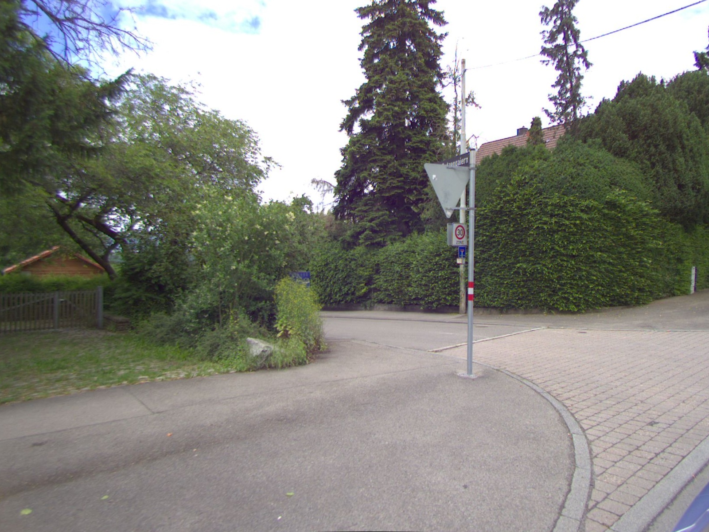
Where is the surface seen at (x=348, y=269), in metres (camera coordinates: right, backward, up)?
(-0.28, -22.06, -0.17)

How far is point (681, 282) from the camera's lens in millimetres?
16771

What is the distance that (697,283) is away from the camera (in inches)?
712

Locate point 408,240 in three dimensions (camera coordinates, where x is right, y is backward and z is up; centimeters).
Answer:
(248, -2012, 110)

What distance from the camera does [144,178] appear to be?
42.0 ft

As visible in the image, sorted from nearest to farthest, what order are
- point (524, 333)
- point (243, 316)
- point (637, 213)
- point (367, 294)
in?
point (243, 316) < point (524, 333) < point (637, 213) < point (367, 294)

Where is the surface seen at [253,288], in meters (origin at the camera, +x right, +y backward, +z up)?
(-1.90, -8.44, -0.41)

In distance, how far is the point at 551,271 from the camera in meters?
14.4

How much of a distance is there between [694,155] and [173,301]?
1794 cm

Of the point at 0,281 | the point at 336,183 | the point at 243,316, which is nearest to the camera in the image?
the point at 243,316

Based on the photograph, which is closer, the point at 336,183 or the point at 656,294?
the point at 656,294

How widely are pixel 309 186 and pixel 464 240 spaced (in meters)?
11.0

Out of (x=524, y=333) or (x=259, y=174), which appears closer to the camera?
(x=524, y=333)

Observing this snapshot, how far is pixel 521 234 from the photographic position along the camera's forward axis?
1490 centimetres

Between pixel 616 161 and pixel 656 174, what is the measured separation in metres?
1.66

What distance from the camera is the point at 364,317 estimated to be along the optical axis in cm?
1899

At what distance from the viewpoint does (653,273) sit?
49.1ft

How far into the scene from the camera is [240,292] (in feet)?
26.9

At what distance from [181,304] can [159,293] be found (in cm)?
597

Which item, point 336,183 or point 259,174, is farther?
point 336,183

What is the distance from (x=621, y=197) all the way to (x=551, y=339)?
284 inches

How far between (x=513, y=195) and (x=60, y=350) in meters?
13.3

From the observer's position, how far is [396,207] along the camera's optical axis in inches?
889
